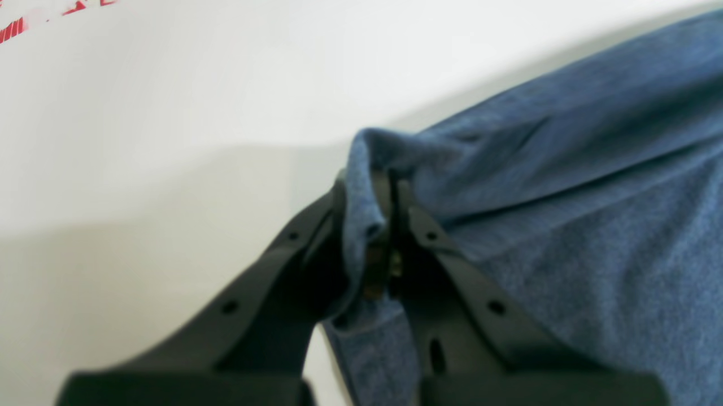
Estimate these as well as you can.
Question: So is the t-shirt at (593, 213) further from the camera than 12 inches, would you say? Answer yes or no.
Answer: no

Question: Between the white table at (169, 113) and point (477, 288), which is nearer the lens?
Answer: Pretty sure it's point (477, 288).

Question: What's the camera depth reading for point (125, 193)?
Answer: Its depth is about 5.9 inches.

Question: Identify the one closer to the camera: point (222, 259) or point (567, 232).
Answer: Pretty sure it's point (567, 232).

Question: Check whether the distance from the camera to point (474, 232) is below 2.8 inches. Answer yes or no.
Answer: no

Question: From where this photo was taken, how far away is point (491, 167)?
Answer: About 5.1 inches from the camera.

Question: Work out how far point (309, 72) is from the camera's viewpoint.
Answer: Somewhere near 5.7 inches.

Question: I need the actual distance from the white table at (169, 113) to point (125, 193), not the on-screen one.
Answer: roughly 1.8 inches

